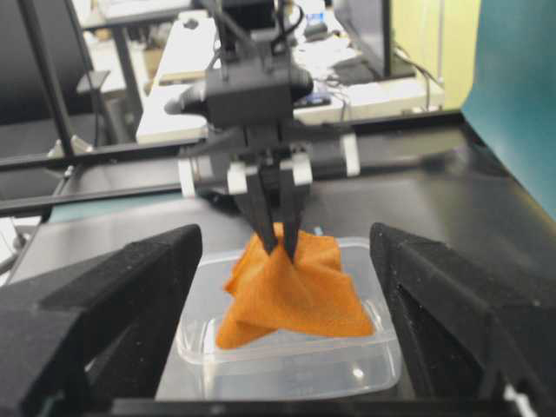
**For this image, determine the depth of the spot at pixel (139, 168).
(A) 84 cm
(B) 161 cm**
A

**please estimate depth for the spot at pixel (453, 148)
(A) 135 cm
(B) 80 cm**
B

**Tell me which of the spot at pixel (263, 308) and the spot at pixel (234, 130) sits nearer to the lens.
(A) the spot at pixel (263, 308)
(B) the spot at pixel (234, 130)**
A

